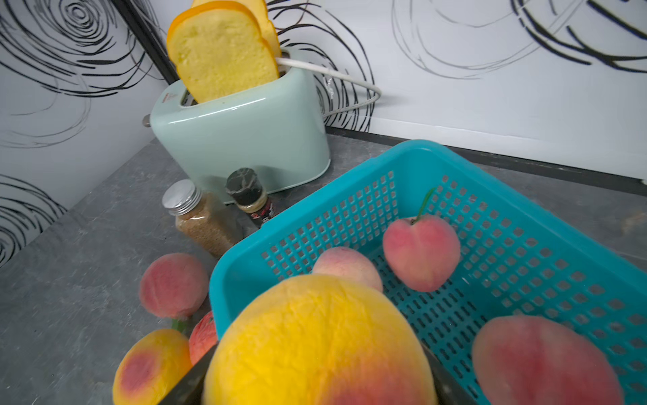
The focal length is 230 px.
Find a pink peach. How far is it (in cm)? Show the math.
Position in the image: (421, 246)
Edges: (395, 275), (447, 223)
Apparent size = √((447 - 395)² + (275 - 223)²) = 74 px
Physical size ≈ 7.0 cm
Distance from the camera = focal length · physical size / apparent size = 230 · 7.0 / 74 = 21.8 cm
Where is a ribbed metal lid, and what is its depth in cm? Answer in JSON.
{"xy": [183, 196], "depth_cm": 26.6}
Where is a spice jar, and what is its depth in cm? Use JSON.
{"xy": [205, 221], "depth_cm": 28.2}
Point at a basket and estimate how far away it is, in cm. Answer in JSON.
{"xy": [531, 267], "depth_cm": 18.8}
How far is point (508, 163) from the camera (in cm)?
34.9
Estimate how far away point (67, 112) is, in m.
0.510
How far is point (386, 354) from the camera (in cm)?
6.2
